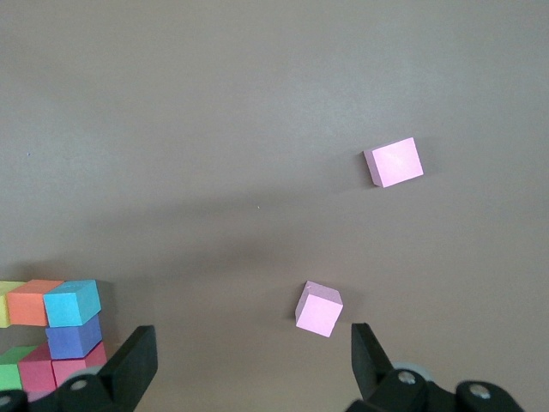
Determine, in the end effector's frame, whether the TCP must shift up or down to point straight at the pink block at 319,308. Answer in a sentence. It's down.
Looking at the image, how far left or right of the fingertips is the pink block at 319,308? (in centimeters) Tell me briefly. Roughly 8 cm to the right.
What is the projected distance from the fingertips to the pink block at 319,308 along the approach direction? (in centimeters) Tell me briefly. 36 cm forward.
